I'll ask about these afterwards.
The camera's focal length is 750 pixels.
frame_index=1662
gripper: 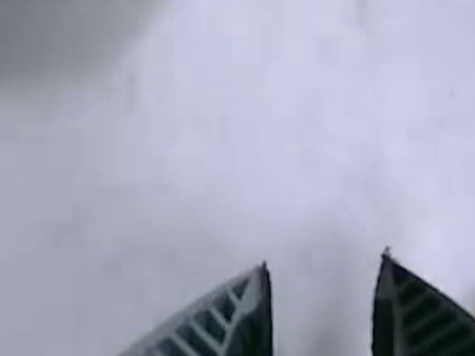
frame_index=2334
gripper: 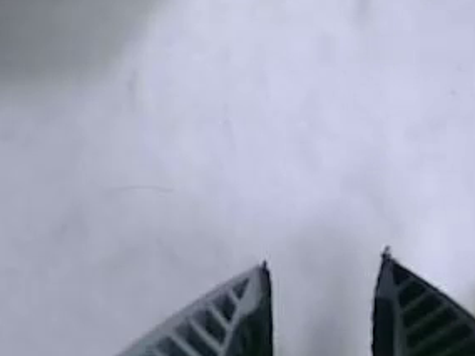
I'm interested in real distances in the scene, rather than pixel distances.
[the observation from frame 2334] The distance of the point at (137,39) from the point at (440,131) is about 71 mm.
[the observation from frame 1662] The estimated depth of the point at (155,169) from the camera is 168 mm.
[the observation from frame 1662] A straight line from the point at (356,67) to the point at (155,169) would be 49 mm long.
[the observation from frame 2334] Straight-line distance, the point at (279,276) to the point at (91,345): 44 mm.
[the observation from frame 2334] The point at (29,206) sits 176 mm from the camera.
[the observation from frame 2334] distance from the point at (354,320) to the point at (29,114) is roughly 88 mm
